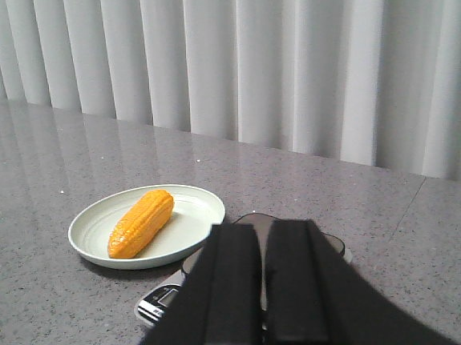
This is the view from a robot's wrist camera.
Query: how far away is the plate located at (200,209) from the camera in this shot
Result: 22.6 in
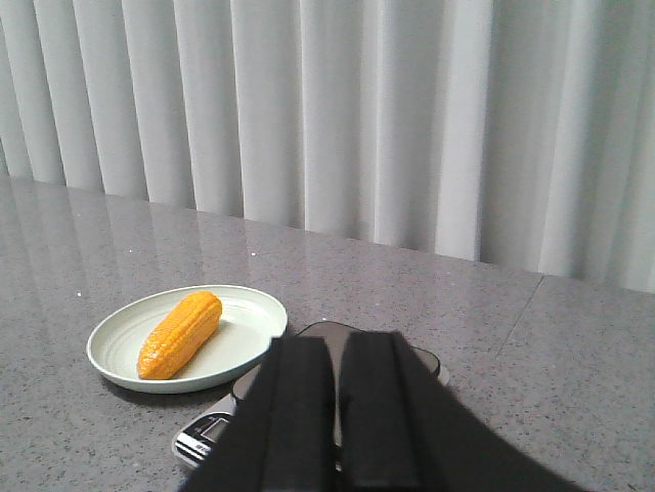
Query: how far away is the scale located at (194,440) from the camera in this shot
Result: 14.9 in
